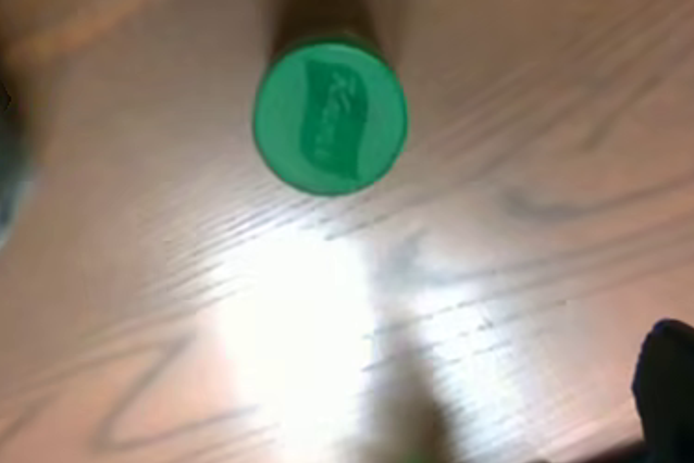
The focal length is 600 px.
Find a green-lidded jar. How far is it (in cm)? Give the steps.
Position in the image: (328, 113)
Edge pixels: (331, 37), (331, 195)
Size in pixels = 195 − 37 = 158 px
Physical size ≈ 6.7 cm
Distance from the camera = focal length × physical size ÷ size in pixels = 600 × 6.7 ÷ 158 = 25.4 cm
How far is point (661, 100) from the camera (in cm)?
32.4
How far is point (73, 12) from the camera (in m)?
0.323
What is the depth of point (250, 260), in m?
0.360
